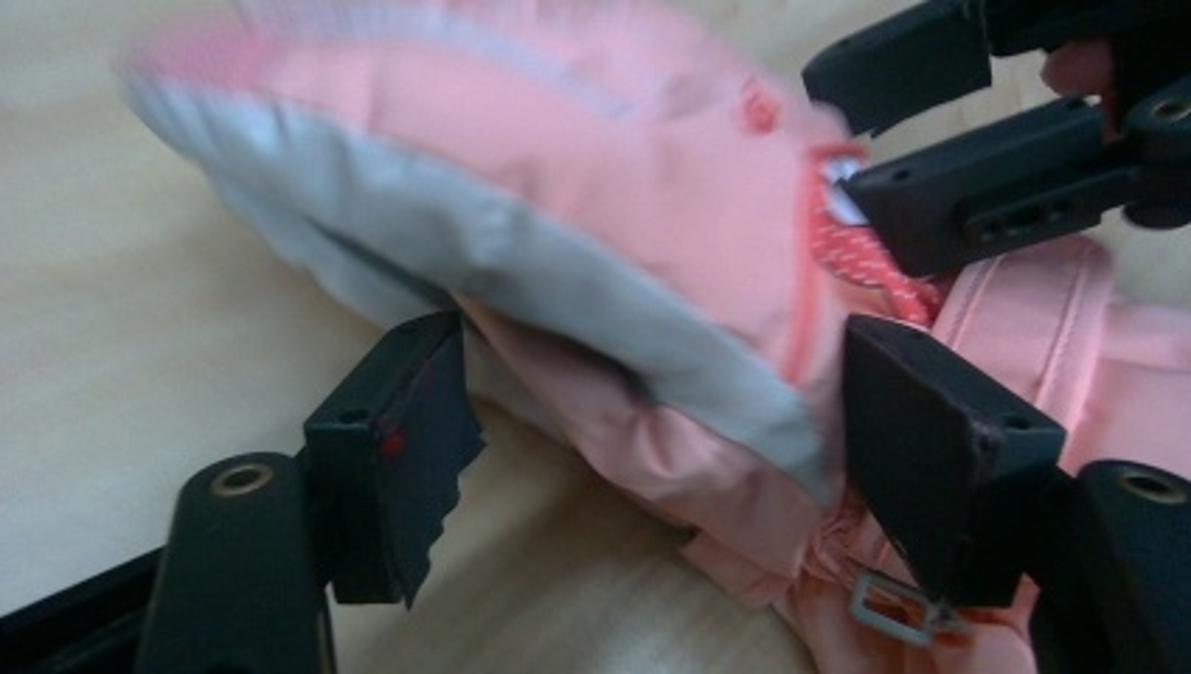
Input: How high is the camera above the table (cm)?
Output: 14.1cm.
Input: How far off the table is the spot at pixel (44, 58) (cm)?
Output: 0.0cm.
